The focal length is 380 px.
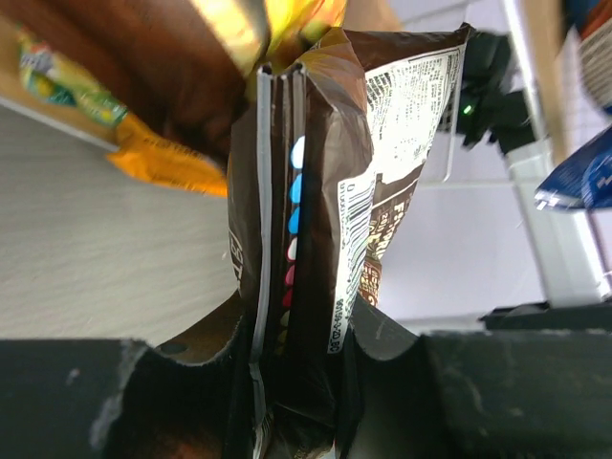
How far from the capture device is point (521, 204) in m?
0.413

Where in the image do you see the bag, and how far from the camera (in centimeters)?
(316, 172), 8.1 centimeters

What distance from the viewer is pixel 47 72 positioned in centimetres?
31.3

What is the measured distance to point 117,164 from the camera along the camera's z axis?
389 millimetres

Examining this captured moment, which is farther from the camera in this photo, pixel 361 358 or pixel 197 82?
pixel 197 82

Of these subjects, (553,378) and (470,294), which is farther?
(470,294)

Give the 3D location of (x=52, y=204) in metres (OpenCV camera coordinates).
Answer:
(-0.258, -0.028, 0.376)

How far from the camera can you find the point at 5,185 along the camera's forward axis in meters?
0.346

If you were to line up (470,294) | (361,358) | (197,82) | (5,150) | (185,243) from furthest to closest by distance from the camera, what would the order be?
1. (470,294)
2. (185,243)
3. (5,150)
4. (197,82)
5. (361,358)

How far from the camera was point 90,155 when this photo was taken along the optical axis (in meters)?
0.402

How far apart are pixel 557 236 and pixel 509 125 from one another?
13.0 cm

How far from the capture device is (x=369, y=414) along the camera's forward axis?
6.2cm

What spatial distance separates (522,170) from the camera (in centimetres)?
40.6

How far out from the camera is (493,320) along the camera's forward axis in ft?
1.408

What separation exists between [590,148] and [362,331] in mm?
184

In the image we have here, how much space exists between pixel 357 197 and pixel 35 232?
0.395 meters

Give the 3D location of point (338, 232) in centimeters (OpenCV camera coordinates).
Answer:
(0.7, 0.0, 8.5)

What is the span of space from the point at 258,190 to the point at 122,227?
1.318 feet
